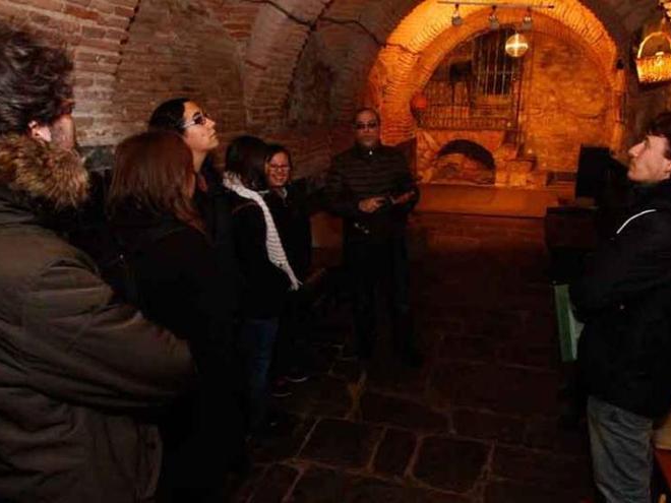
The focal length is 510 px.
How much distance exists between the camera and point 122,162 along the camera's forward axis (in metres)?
2.06

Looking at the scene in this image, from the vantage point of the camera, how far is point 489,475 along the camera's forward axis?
2987mm

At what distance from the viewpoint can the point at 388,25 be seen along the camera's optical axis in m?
7.70

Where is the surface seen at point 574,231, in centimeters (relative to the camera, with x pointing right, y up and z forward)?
(305, 26, 638)

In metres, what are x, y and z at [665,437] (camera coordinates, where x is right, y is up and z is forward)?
(1.54, -0.87, 2.32)

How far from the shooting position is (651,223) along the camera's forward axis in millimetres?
1871

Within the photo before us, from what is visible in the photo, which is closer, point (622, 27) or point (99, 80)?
point (99, 80)

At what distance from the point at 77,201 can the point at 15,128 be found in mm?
224

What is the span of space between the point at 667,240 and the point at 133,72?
12.0 ft

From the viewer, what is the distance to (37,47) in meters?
1.26

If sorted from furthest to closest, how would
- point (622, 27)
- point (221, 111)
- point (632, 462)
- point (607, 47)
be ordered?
point (607, 47)
point (622, 27)
point (221, 111)
point (632, 462)

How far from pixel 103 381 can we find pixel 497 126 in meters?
14.0

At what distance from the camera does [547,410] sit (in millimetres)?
3573

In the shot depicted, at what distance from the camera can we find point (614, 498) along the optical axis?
2.27 meters

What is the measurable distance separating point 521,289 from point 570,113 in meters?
9.21

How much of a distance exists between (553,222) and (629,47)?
2729 millimetres

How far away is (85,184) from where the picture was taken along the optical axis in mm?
1402

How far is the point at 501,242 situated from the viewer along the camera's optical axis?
7.89 m

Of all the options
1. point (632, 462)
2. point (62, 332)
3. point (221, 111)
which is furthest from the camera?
point (221, 111)

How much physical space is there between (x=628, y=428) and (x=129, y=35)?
3.99 m

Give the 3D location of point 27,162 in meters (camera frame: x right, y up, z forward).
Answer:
(-0.72, 0.21, 1.24)

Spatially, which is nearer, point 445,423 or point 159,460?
point 159,460

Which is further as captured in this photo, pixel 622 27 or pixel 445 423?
pixel 622 27
